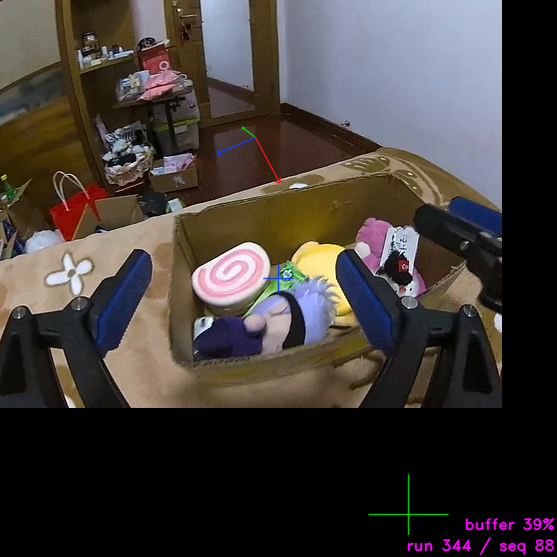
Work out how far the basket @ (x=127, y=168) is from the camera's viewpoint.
Approx. 41.0 inches

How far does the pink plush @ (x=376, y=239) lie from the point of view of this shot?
Approx. 9.0 inches

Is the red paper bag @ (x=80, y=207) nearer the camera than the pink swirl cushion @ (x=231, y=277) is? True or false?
False

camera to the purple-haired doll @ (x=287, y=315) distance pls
Approx. 5.8 inches

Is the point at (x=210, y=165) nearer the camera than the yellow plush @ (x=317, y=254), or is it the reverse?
The yellow plush @ (x=317, y=254)

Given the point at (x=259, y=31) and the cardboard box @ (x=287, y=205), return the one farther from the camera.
The point at (x=259, y=31)

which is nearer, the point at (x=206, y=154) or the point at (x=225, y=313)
The point at (x=225, y=313)

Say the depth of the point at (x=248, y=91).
Approx. 76.5 inches

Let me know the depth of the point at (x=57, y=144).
Approx. 37.5 inches

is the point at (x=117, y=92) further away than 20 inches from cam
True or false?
True

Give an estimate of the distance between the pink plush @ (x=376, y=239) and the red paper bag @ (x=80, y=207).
Approx. 32.9 inches

